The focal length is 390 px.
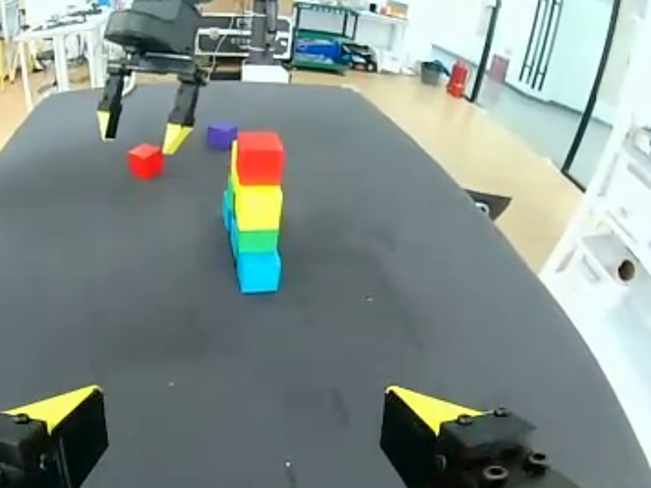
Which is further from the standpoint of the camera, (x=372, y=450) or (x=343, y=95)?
(x=343, y=95)

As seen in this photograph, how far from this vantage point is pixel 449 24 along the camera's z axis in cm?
419.0

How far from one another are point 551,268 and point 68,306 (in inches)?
67.47

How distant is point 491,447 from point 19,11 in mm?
4868

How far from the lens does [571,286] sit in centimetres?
138.4

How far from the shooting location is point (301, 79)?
341.5 cm

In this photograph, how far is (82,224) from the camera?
333mm

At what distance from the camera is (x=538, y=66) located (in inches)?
130.00

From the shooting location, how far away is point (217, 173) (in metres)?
0.446

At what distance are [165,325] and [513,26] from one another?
15.038ft

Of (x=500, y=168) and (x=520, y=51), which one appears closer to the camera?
(x=500, y=168)

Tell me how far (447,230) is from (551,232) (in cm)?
216.6

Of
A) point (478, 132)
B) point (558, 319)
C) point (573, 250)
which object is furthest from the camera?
point (478, 132)

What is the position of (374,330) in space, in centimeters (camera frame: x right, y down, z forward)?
(4.0, 6.8, 30.2)

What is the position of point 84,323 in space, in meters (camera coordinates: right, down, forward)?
(-0.181, 0.061, 0.248)

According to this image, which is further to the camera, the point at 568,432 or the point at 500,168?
the point at 500,168

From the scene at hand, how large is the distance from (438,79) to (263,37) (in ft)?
9.207

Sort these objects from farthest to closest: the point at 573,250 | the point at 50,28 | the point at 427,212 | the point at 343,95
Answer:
the point at 50,28 → the point at 573,250 → the point at 343,95 → the point at 427,212

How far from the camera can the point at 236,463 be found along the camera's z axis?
0.199 m

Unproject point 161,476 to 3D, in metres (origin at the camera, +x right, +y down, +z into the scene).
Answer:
(-0.090, 0.136, 0.180)

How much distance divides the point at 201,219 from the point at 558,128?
396.8cm

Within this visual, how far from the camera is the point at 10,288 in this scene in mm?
252

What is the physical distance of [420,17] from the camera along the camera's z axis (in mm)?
4175
